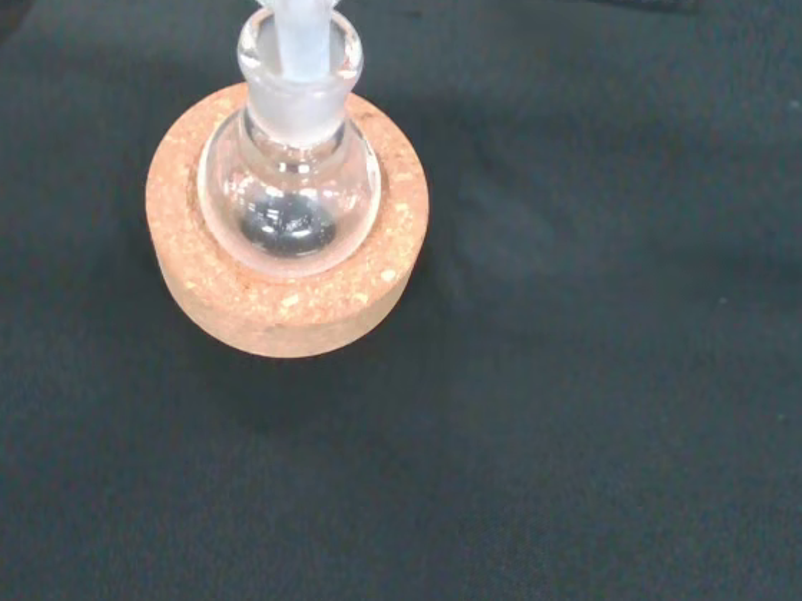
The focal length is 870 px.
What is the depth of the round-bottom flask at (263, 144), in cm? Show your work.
True size ≈ 4.3 cm
Endpoints: (208, 144), (367, 144)
Size in pixels = 367 − 208 = 159 px
Distance = focal length × true size ÷ size in pixels = 870 × 4.3 ÷ 159 = 23.5 cm
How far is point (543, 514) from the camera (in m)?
0.247
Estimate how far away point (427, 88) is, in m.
0.297
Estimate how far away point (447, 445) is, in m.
0.251
